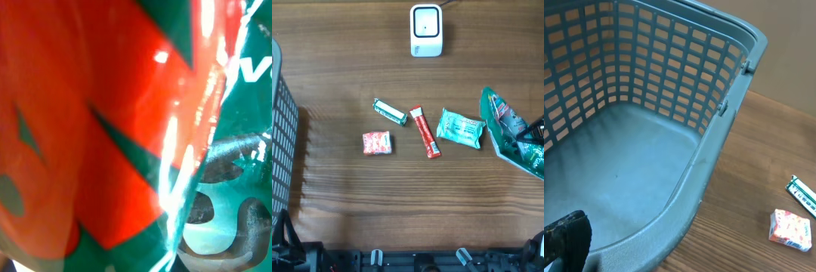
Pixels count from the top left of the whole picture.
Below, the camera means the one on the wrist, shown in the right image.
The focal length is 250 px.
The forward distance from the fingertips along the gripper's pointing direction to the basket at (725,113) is 11.6 cm.
